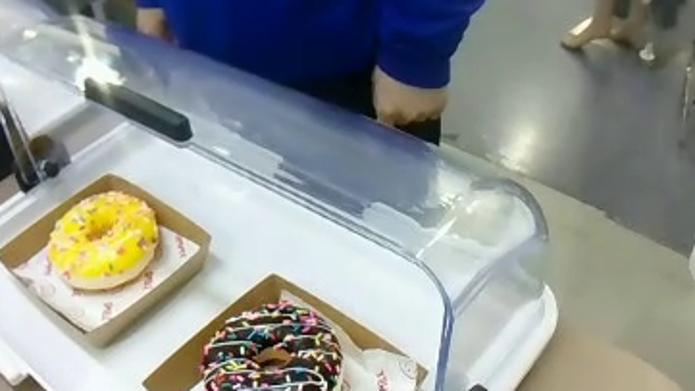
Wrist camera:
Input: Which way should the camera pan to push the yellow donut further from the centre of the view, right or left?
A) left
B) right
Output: B
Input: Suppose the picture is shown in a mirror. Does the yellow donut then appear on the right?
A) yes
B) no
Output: A
